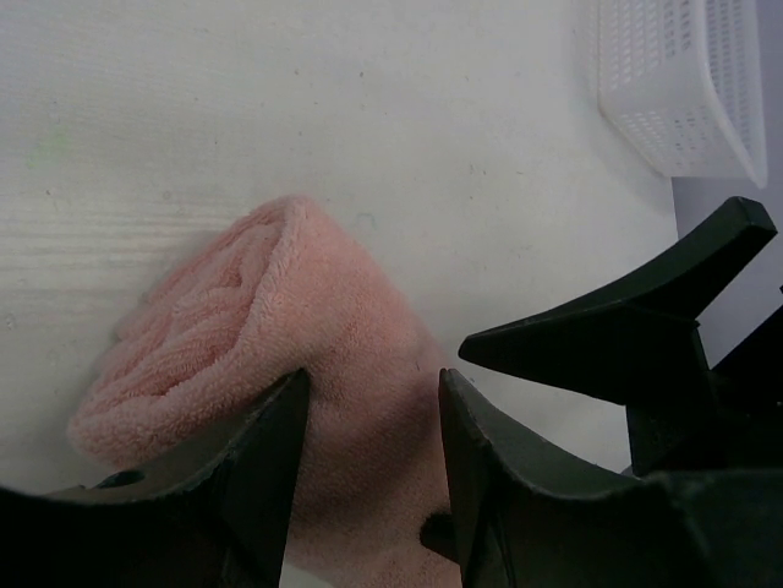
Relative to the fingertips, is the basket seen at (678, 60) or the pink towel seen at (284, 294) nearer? It's the pink towel that's closer.
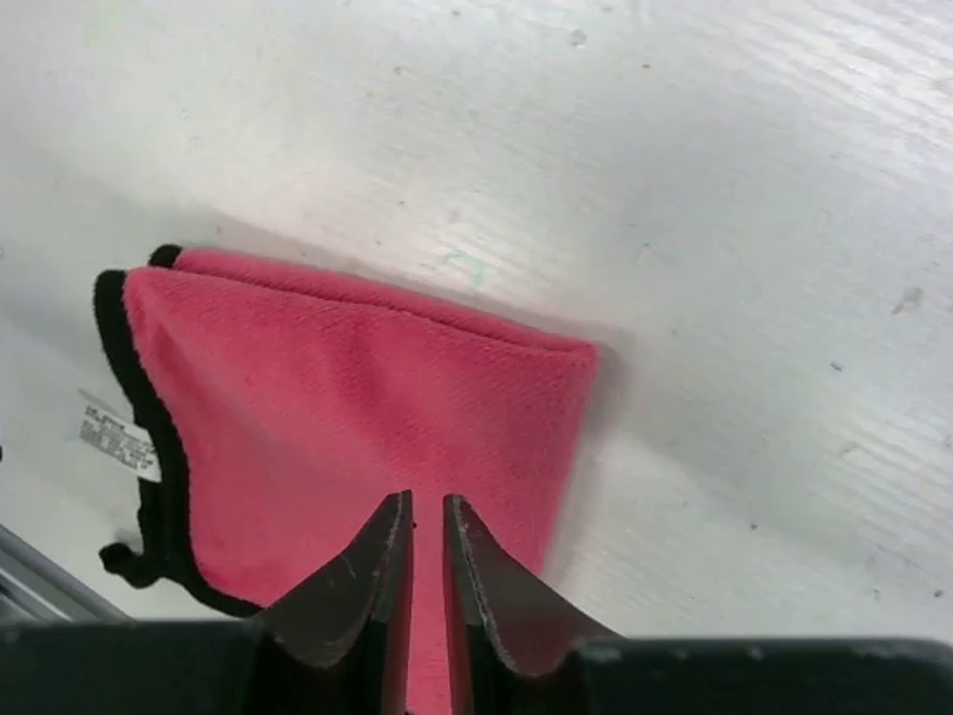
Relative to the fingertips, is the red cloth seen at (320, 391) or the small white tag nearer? It's the red cloth that's closer.
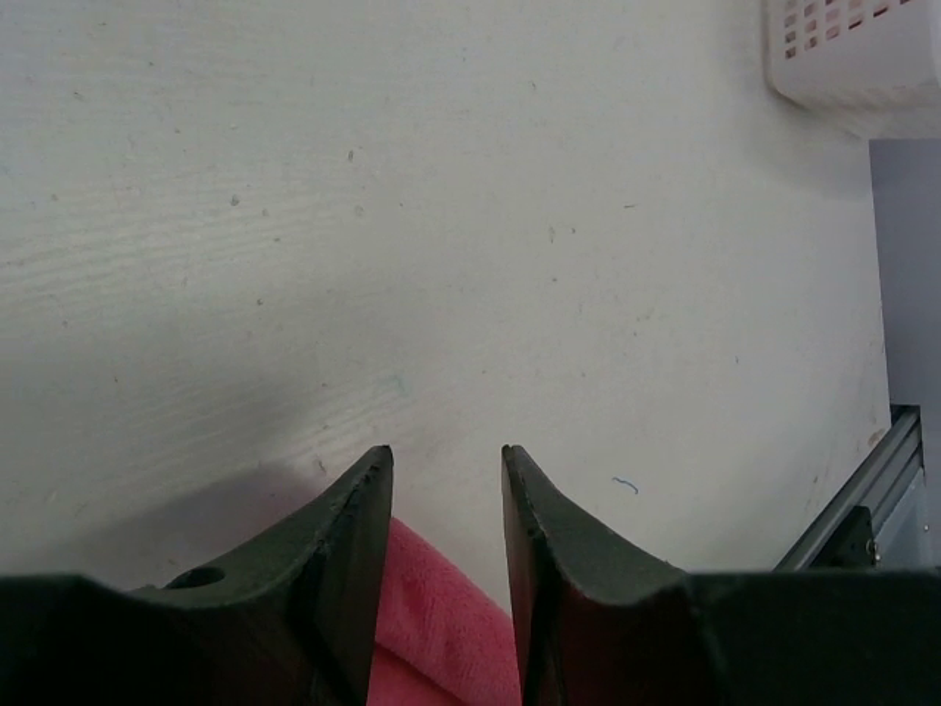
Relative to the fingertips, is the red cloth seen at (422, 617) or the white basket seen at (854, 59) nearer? It's the red cloth that's closer.
